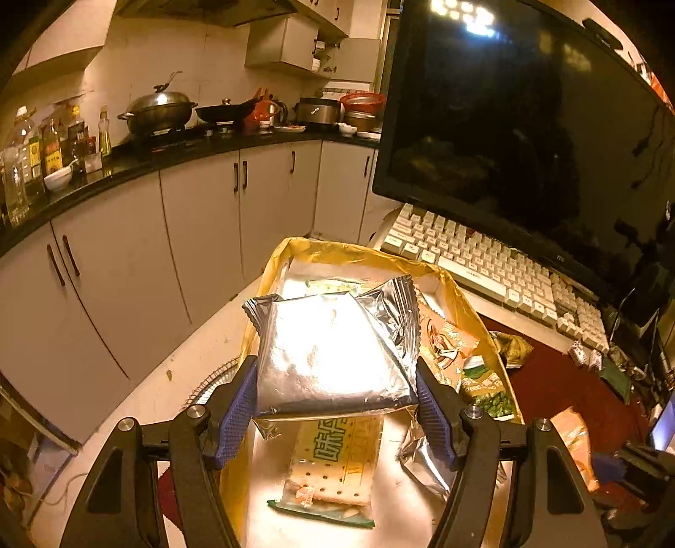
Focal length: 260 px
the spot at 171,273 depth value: 33 inches
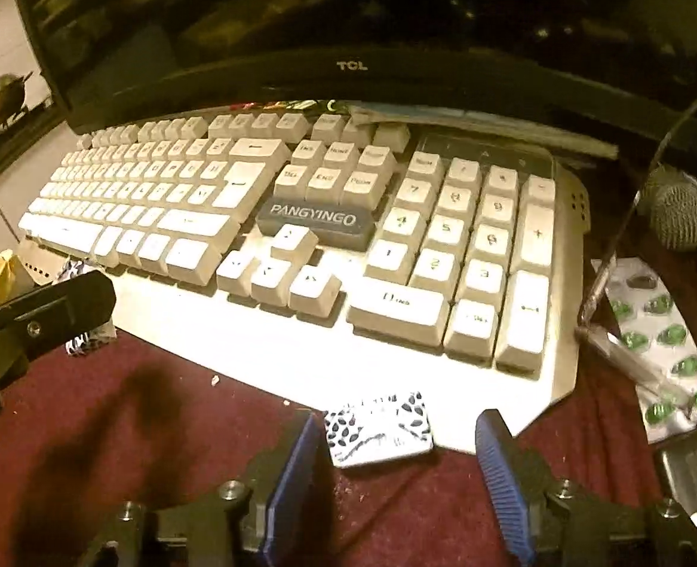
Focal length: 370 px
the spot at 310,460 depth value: 4 inches
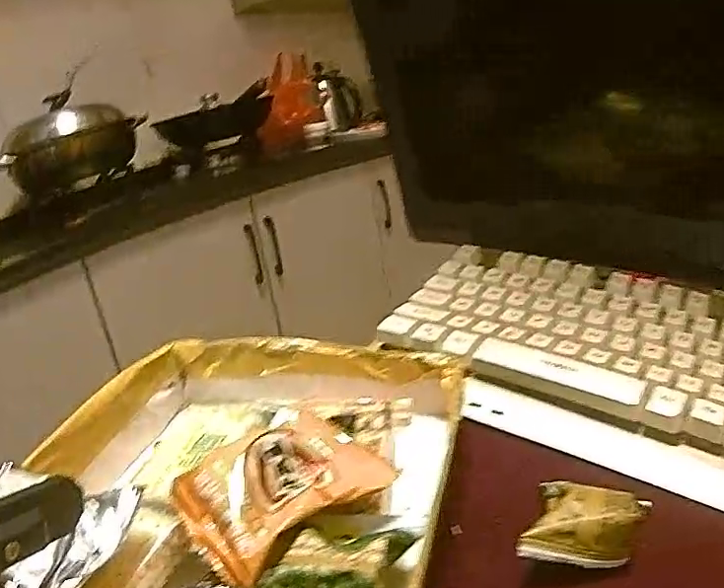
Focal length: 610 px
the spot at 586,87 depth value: 15 inches
